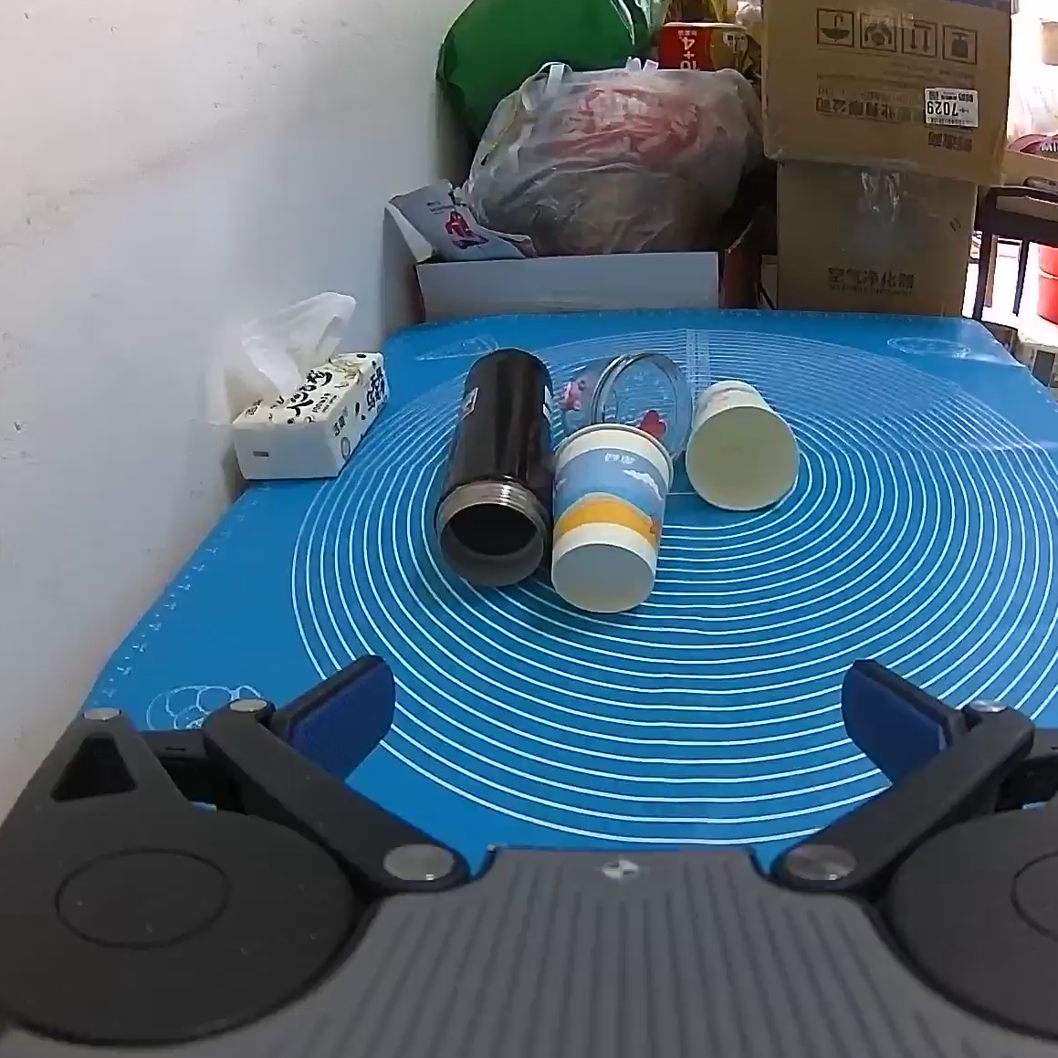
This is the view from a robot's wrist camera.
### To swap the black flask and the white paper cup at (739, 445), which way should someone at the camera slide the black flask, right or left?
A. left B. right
B

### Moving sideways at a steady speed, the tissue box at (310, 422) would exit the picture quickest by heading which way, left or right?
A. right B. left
B

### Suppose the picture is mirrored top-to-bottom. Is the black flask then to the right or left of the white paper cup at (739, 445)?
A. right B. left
B

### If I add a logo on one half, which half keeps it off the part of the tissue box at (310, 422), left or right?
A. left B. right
B

